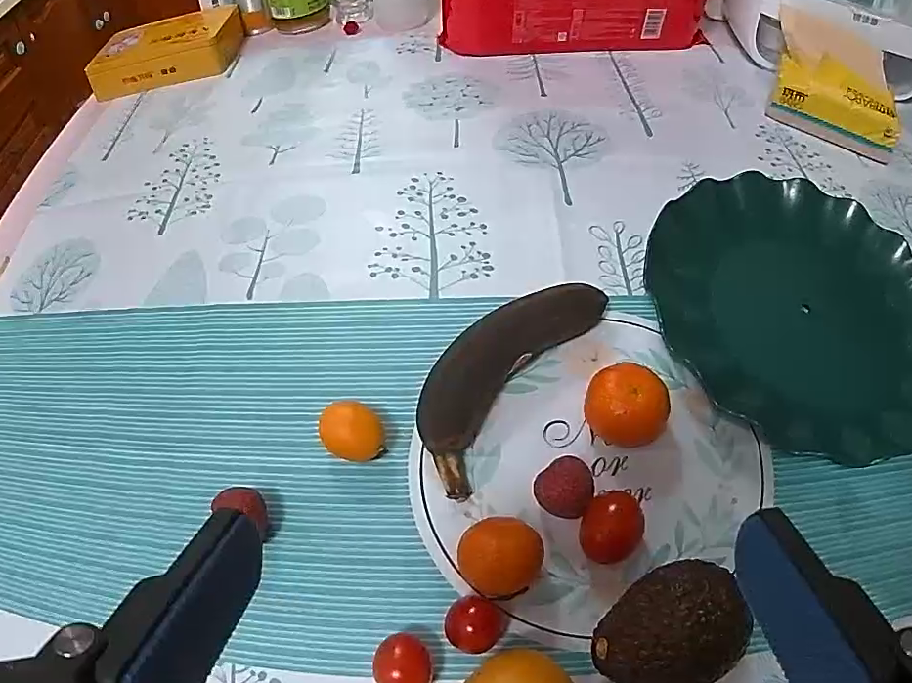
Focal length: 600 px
[request] Sweeping the dark bumpy avocado farther from the banana: fingers go on which side of the dark bumpy avocado, right or left, in the camera view?
[reply] left
[request] True or false: from the camera, it is false that the little orange located at (x=351, y=431) is left of the bumpy pink-red lychee?
[reply] false
[request] If the dark bumpy avocado were slid sideways to the farther side edge of the photo, which edge would it reach, right or left?
[reply] left
[request] A mislabeled point sits on the banana although it was supposed to mark the little orange located at (x=351, y=431). Is the mistake an offset to the left or right?
[reply] right
[request] If a waterline drawn on the image rose steadily from its bottom edge, which of the bumpy pink-red lychee or the dark bumpy avocado would it reach first?
[reply] the dark bumpy avocado
